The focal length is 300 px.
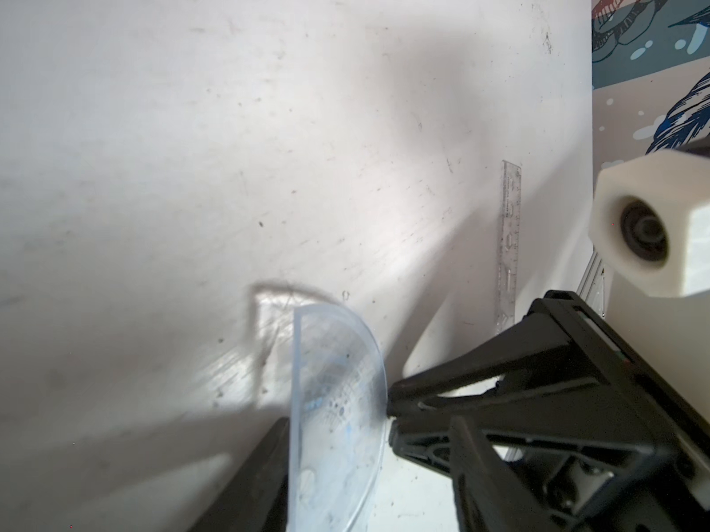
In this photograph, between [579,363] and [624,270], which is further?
[579,363]

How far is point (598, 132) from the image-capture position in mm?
449

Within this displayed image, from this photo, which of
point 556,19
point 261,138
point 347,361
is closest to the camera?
point 261,138

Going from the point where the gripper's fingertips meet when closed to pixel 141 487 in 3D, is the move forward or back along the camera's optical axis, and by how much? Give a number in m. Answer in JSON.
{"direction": "back", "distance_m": 0.020}

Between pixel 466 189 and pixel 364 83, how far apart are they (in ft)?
0.280

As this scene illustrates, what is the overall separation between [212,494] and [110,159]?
0.276 ft

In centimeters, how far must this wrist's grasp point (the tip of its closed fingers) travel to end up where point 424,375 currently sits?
4.1

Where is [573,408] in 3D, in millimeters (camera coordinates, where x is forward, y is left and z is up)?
(101, -78, -47)

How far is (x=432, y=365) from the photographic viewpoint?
156mm

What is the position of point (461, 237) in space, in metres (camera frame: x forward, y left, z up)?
(0.165, -0.061, 0.015)

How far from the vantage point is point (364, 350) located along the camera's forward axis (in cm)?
11.8

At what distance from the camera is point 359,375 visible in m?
0.117

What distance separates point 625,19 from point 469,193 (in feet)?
1.521

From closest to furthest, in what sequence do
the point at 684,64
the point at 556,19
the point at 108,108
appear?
the point at 108,108
the point at 556,19
the point at 684,64

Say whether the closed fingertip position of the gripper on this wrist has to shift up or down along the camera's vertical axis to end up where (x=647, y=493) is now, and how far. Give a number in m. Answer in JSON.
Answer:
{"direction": "down", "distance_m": 0.022}

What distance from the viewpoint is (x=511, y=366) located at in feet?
0.409

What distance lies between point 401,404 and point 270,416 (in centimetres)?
5.7

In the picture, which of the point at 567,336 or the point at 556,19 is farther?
the point at 556,19

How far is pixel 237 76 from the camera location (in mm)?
79

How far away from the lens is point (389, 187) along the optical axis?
0.398 ft

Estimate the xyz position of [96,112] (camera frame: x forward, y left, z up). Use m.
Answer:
(0.063, 0.052, 0.029)

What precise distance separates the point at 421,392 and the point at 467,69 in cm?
15.7

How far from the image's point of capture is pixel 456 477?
0.294ft

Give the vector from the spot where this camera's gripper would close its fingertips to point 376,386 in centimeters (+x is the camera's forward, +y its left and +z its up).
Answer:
(2.8, -0.3, 0.2)

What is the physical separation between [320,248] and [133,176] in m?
0.052

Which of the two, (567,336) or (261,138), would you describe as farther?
(567,336)

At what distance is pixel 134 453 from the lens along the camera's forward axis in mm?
74
